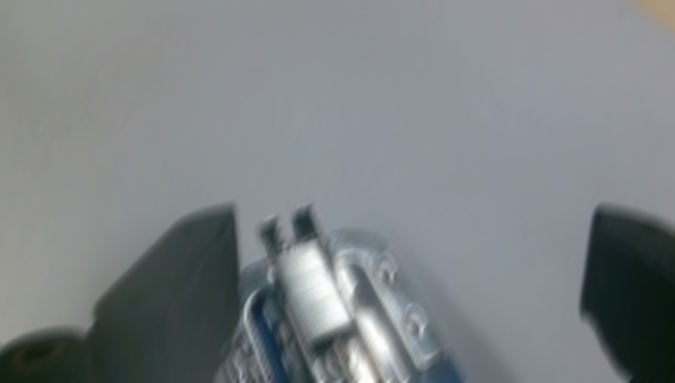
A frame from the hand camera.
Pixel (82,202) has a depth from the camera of nineteen centimetres.
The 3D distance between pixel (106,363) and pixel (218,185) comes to twelve centimetres.
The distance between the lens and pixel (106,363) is six centimetres.
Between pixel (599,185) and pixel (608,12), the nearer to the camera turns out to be pixel (599,185).
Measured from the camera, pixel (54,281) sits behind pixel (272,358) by four centimetres.
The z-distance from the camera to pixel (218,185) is nineteen centimetres.
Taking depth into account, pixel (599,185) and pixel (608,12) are ten centimetres apart.
